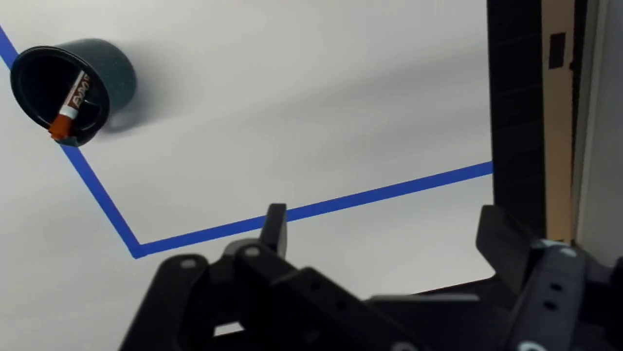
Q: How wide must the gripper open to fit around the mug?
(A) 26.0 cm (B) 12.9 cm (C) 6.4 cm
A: B
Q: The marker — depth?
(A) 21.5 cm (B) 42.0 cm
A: B
